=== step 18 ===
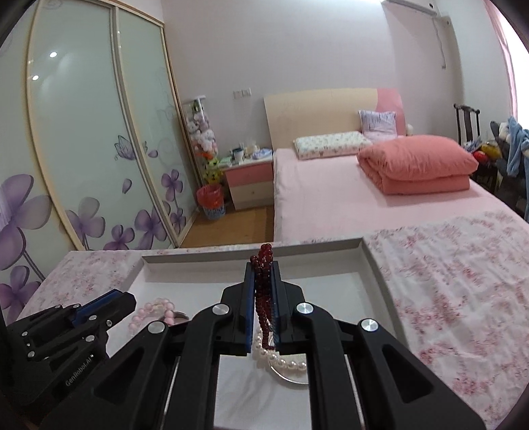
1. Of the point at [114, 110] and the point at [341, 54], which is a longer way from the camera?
point at [341, 54]
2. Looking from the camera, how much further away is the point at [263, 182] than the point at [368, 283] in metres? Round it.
1.7
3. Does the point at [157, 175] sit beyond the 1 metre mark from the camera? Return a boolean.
True
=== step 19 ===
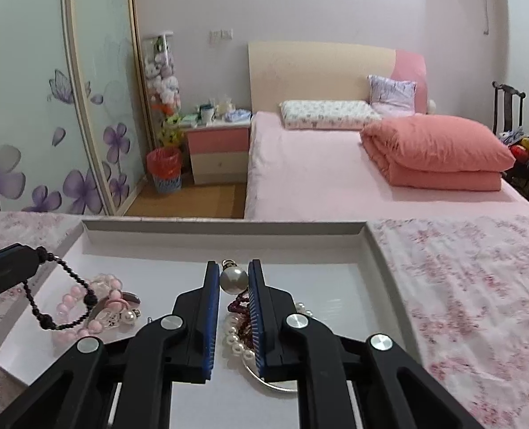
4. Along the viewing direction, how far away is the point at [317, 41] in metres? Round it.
1.8
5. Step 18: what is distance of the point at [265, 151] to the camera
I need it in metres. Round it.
2.0
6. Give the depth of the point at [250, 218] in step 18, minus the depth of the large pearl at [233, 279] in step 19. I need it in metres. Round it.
1.8
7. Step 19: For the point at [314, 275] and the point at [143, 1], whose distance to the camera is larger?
point at [143, 1]
